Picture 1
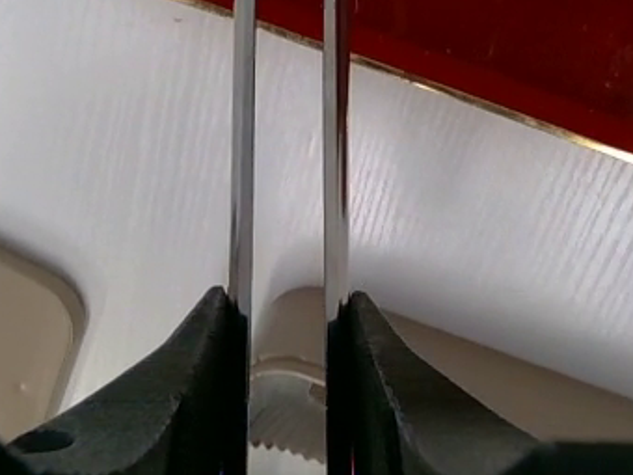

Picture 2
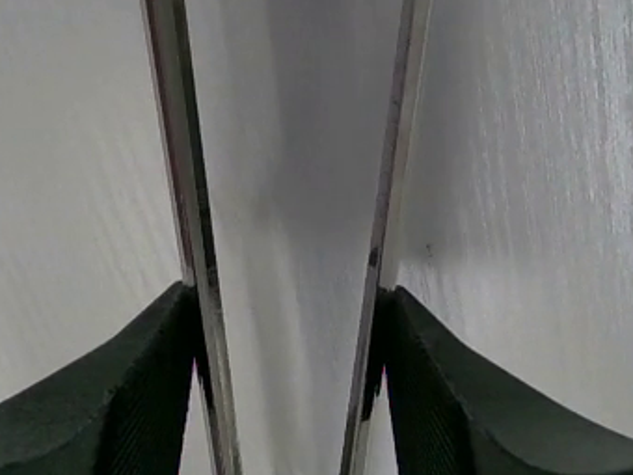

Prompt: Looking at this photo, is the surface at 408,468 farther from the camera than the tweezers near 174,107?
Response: No.

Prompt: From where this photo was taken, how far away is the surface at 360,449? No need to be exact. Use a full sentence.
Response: From the lens, the surface at 360,449 is about 177 mm away.

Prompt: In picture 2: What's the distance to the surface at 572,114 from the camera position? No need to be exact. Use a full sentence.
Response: The camera sees the surface at 572,114 at a depth of 141 mm.

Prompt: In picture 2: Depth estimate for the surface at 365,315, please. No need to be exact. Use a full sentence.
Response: The distance between the lens and the surface at 365,315 is 165 mm.

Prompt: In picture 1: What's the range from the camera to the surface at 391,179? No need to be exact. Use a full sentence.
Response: From where the picture was taken, the surface at 391,179 is about 273 mm away.

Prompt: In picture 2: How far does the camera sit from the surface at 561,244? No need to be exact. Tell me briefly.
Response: The depth of the surface at 561,244 is 153 mm.

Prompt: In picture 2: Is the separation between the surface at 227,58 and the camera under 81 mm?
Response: No.

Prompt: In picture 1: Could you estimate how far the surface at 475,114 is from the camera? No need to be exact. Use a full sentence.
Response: The camera sees the surface at 475,114 at a depth of 259 mm.

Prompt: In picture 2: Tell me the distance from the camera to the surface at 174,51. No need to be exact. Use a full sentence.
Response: The surface at 174,51 appears at a camera distance of 148 mm.

